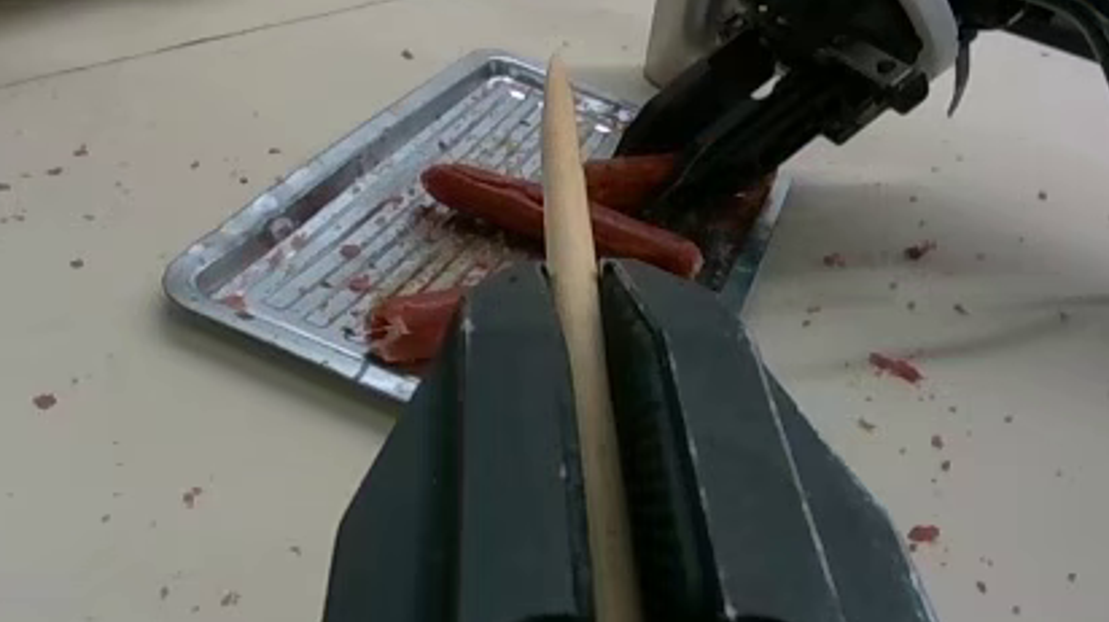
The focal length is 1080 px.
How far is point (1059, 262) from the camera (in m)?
0.400
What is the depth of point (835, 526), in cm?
6.6
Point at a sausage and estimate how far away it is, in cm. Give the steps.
Pixel: (407, 324)
Edge pixels: (417, 294), (417, 362)
Apparent size = 362 - 294 = 68 px
True size ≈ 1.7 cm
Distance = focal length × true size / apparent size = 1080 × 1.7 / 68 = 27.0 cm
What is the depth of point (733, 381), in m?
0.075
